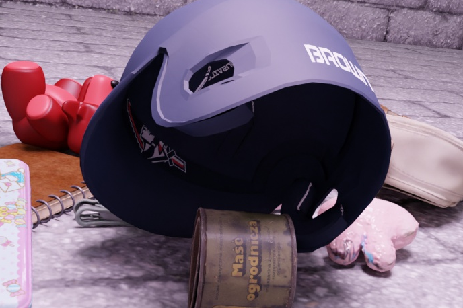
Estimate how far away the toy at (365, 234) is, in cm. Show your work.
Opposite edges: (316, 213), (410, 213)
Physical span ≈ 9.9 cm
Apparent span = 410 − 316 = 94 px
Focal length ≈ 620 px
Depth = focal length × physical span / apparent span = 620 × 9.9 / 94 = 65.3 cm
